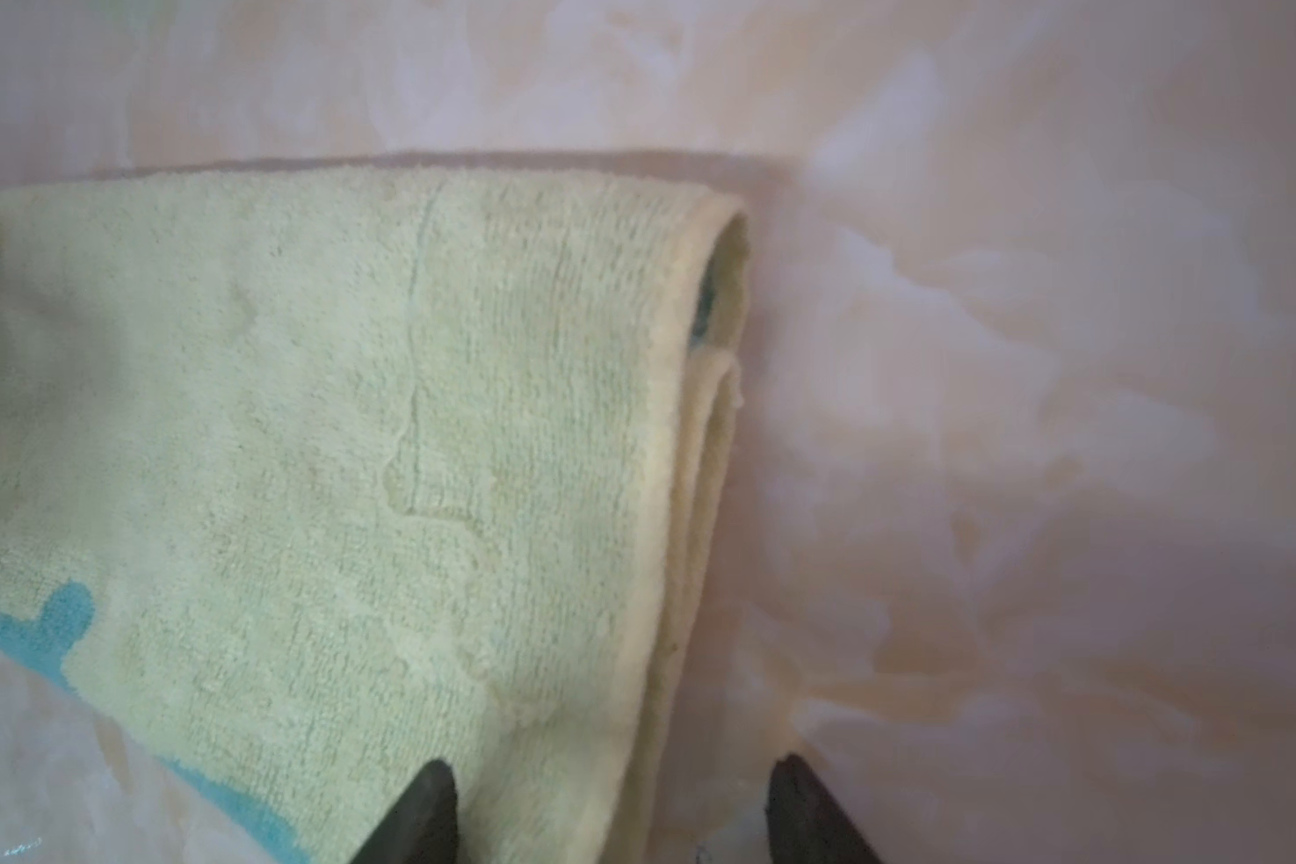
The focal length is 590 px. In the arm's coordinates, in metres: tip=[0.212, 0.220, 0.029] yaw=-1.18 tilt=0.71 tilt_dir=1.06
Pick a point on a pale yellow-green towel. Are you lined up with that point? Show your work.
Pale yellow-green towel: pixel (315, 492)
Where the gripper would land if lowered straight down: (599, 791)
Error right in the image ≈ -0.067 m
Error up in the image ≈ 0.045 m
Image right, in the arm's axes = (cos(yaw), sin(yaw)) = (cos(-1.18), sin(-1.18)) = (0.381, -0.925)
Image up, in the arm's axes = (-sin(yaw), cos(yaw)) = (0.925, 0.381)
Move = error right · image right + error up · image up = -0.067 · (0.381, -0.925) + 0.045 · (0.925, 0.381) = (0.016, 0.079) m
Target = tip + move = (0.212, 0.220) + (0.016, 0.079) = (0.228, 0.299) m
Length of the move = √(0.016² + 0.079²) = 0.081 m
Lined up (within 0.02 m)? 0.081 ≥ 0.02, so no
